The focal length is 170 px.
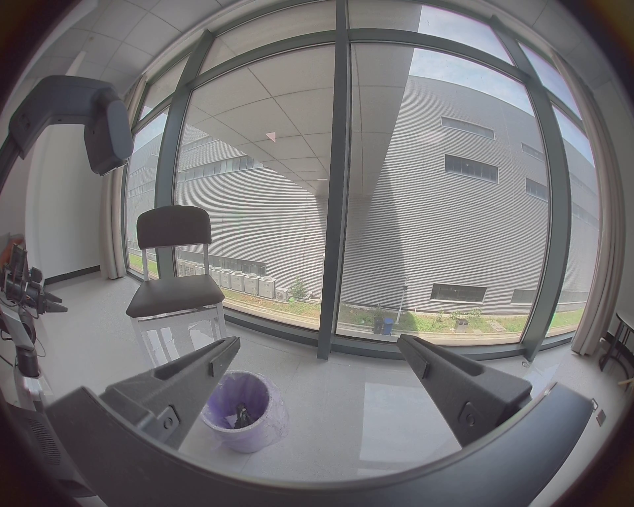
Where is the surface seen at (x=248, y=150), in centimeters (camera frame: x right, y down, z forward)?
(-43.2, -65.8, 94.0)

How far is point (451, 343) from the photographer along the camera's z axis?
79.1 cm

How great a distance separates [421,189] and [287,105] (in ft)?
2.952

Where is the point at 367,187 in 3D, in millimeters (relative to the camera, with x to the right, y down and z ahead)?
(256, -332, 801)

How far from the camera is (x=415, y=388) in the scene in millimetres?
616

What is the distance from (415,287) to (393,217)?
0.384 m

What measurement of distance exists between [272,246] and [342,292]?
0.488m

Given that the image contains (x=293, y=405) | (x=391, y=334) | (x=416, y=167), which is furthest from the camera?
(x=391, y=334)

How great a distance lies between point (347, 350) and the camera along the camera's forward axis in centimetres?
88.0

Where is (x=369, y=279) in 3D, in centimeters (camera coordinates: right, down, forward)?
(27.9, 13.5, 87.4)

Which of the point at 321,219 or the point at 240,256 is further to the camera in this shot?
the point at 240,256

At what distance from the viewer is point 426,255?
77.4 cm

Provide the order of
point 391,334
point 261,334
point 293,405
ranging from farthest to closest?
point 261,334 > point 391,334 > point 293,405

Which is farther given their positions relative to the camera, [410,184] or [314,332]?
[314,332]

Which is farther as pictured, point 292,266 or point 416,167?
point 292,266

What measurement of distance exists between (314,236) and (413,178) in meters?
0.595

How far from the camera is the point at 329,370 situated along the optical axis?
770mm

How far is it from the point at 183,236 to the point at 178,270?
82.9 cm

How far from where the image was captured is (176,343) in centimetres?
78.0

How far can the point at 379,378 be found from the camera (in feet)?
2.317

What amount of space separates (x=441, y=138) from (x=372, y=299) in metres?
0.937

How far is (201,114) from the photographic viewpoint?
1002 millimetres

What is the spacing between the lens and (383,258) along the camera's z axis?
2.753 ft
